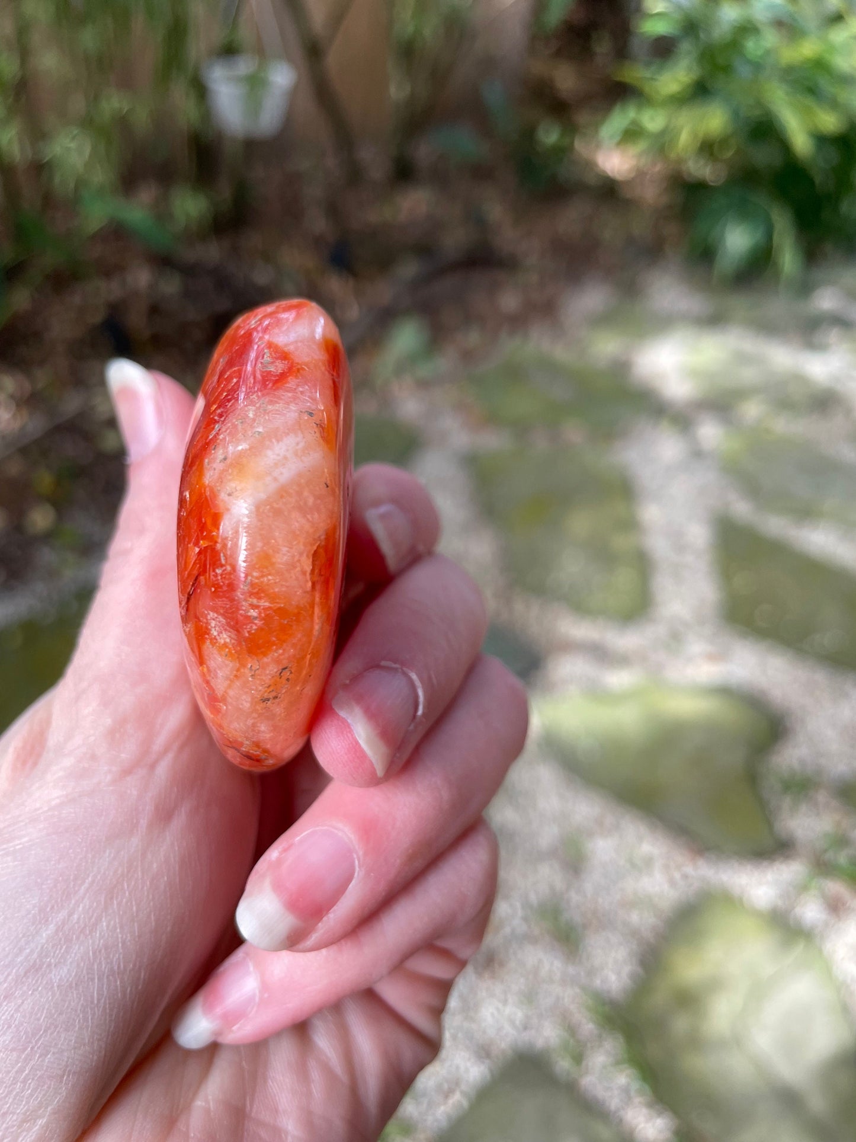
Please report the distance between the lens and the orange polished stone located at (267, 528). (Unit: mm) No need to be exact. -> about 153 millimetres
I'd like the real length of the orange polished stone located at (267, 528), please. (Unit: mm) No need to be exact. -> about 60 millimetres
